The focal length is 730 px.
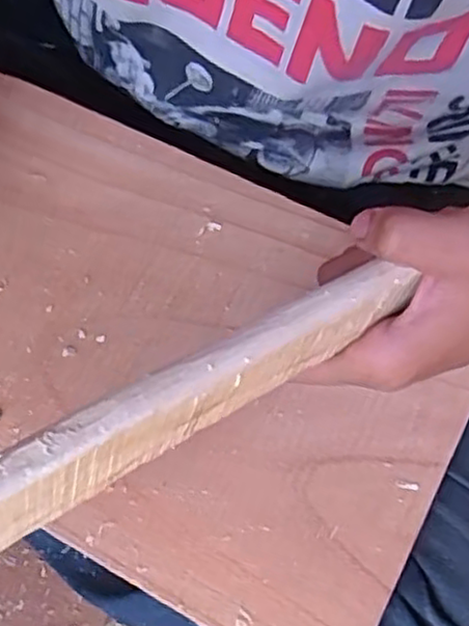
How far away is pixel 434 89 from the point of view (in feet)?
1.24

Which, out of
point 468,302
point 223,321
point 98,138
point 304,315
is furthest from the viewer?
point 98,138

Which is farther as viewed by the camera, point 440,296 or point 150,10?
point 150,10

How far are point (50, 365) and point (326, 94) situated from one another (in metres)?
0.19

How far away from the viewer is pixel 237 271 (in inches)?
14.53

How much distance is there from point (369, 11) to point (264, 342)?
0.15 meters

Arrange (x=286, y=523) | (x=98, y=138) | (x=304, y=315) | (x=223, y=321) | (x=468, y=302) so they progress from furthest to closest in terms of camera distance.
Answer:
(x=98, y=138) > (x=223, y=321) > (x=286, y=523) > (x=468, y=302) > (x=304, y=315)

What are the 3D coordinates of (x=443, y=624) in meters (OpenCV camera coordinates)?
(0.092, 0.138, 0.322)

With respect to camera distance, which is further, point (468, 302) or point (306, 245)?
point (306, 245)

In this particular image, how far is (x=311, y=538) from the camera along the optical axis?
31.7 centimetres

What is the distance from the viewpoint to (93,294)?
1.180 ft

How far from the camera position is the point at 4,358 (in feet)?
1.12

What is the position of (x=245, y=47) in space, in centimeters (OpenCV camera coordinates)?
(0.4, -12.7, 36.3)

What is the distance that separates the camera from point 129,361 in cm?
34.3

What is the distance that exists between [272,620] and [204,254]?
0.581ft

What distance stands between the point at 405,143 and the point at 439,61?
60mm

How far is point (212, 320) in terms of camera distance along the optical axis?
0.36 m

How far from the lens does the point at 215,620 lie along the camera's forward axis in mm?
299

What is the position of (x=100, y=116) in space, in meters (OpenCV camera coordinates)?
(-0.075, -0.108, 0.405)

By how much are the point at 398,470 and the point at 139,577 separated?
125 mm

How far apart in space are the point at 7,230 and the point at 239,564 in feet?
0.67

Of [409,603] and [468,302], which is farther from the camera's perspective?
[409,603]

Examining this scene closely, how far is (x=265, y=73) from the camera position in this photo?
36.5 centimetres
